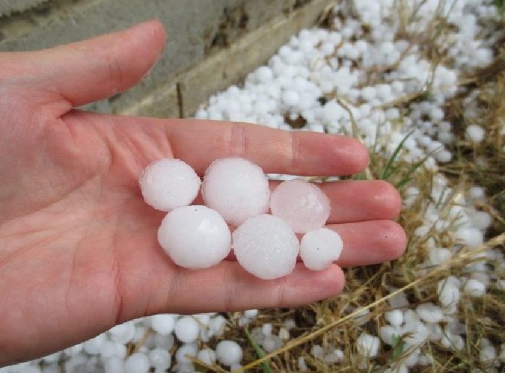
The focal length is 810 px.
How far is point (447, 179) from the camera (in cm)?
38.2
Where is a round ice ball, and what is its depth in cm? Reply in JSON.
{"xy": [195, 236], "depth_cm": 28.3}
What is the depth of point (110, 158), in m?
0.309
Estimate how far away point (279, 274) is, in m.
0.286
